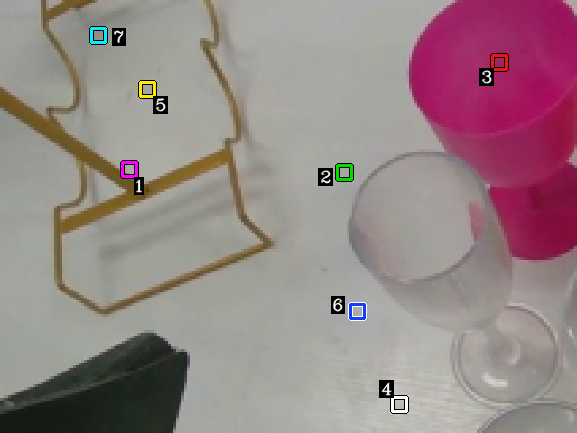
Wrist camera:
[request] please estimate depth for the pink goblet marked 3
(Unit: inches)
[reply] 14.6
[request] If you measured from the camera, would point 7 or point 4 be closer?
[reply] point 4
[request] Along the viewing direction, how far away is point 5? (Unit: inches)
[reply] 25.9
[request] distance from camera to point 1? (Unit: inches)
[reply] 24.6
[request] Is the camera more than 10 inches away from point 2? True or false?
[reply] True
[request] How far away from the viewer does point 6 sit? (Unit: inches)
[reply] 18.9
